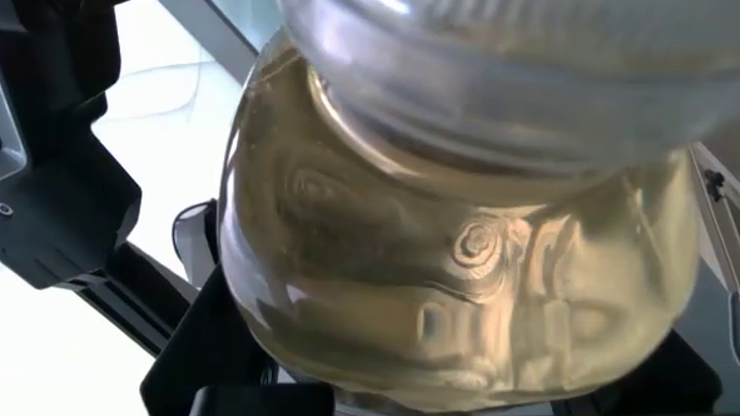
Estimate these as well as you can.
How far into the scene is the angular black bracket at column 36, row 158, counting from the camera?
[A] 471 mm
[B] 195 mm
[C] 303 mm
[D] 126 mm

[B] 195 mm

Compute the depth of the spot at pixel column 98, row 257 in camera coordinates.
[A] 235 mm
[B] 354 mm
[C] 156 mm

[A] 235 mm

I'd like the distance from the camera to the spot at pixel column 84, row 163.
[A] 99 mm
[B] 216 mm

[B] 216 mm

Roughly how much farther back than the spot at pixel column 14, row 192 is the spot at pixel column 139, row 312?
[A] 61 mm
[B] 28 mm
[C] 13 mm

[A] 61 mm

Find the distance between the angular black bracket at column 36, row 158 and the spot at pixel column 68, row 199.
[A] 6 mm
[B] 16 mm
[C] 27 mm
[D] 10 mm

[C] 27 mm

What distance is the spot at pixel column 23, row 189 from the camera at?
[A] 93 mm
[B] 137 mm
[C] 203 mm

[C] 203 mm

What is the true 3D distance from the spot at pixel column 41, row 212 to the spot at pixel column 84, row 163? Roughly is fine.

33 mm

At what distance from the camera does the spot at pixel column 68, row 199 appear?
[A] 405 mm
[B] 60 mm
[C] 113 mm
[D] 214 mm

[D] 214 mm

